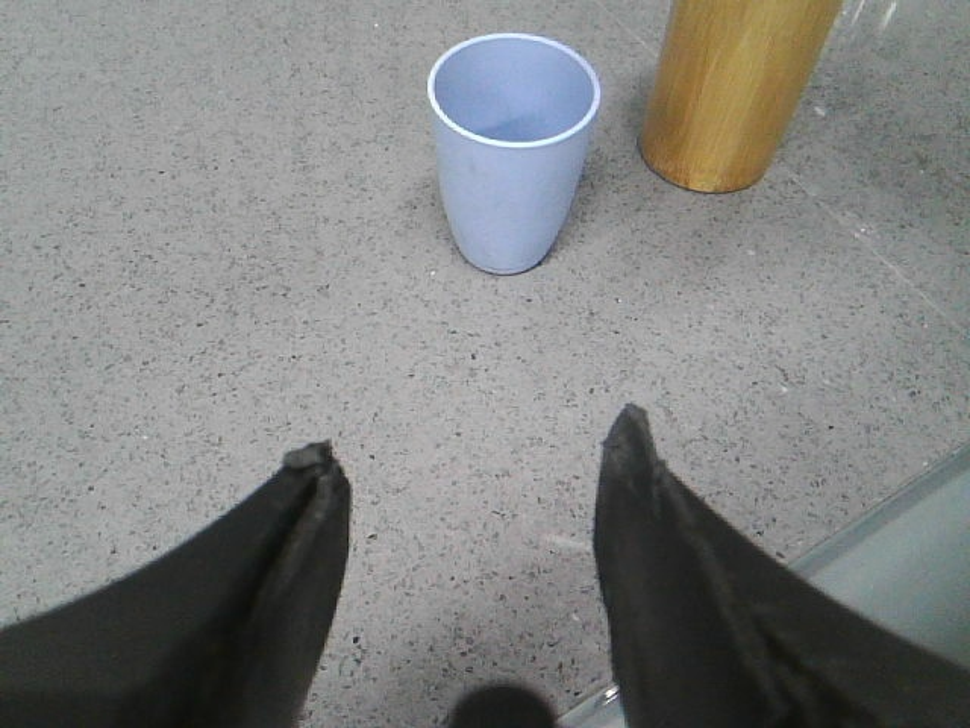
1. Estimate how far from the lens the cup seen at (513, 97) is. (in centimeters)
About 37.9 centimeters.
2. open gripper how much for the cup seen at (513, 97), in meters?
About 0.069 meters.
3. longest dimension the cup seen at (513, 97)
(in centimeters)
About 11.6 centimeters.
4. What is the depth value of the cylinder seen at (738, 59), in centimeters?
About 37.6 centimeters.
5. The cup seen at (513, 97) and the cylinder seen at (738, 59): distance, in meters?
About 0.115 meters.
